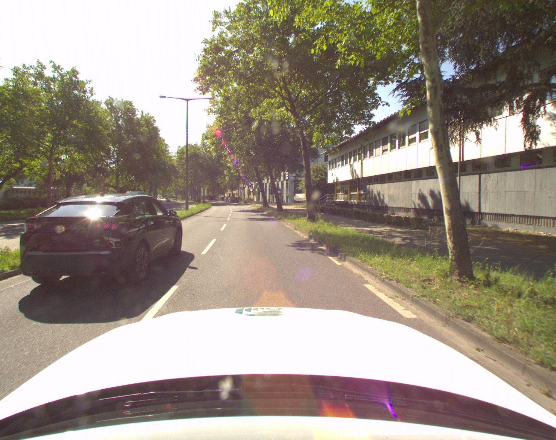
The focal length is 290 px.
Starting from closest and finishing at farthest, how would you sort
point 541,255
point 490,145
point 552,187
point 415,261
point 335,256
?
1. point 415,261
2. point 335,256
3. point 541,255
4. point 552,187
5. point 490,145

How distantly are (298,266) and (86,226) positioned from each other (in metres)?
4.47

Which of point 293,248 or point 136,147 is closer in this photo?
point 293,248

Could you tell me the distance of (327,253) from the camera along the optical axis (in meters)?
8.57

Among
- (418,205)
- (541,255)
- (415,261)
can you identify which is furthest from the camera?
(418,205)

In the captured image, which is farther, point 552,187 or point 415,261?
point 552,187

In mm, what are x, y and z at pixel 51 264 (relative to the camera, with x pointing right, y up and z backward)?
(-3073, -602, -3774)

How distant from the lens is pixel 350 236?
417 inches

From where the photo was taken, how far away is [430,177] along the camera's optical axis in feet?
73.5

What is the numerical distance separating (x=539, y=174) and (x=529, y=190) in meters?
0.85

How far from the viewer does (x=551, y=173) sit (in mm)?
13932

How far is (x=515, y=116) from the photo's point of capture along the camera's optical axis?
921cm

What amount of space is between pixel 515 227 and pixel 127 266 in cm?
1814

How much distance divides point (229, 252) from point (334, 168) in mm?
37078

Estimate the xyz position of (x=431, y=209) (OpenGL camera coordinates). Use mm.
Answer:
(11106, 787, -22306)

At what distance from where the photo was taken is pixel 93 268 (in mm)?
3912

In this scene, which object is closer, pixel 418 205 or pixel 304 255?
pixel 304 255

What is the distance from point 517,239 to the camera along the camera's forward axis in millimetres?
11472

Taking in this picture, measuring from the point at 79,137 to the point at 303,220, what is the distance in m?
23.3

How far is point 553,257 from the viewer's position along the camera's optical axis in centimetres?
835

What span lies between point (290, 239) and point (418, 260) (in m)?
5.22

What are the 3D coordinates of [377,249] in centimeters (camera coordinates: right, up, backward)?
(262, -74, -812)

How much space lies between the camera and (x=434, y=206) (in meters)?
21.9
